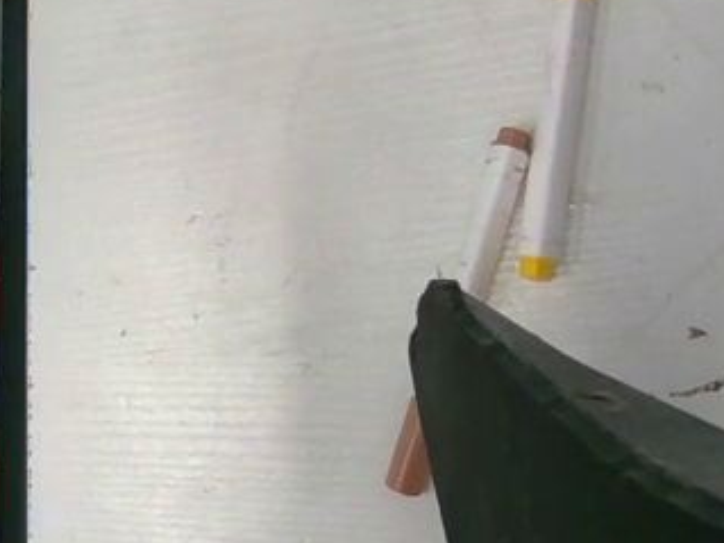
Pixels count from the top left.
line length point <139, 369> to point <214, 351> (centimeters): 3
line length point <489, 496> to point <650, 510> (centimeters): 4
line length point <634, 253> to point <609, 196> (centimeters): 2
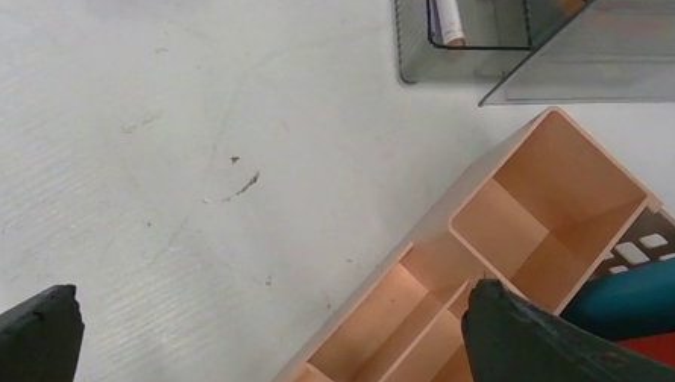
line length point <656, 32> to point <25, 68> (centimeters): 34
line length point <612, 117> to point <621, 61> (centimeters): 6
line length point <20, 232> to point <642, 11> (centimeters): 33
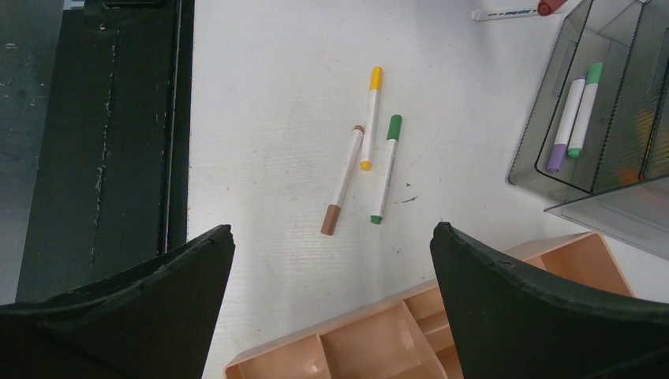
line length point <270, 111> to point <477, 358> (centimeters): 33
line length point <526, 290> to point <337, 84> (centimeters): 35
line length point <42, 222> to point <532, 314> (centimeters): 43
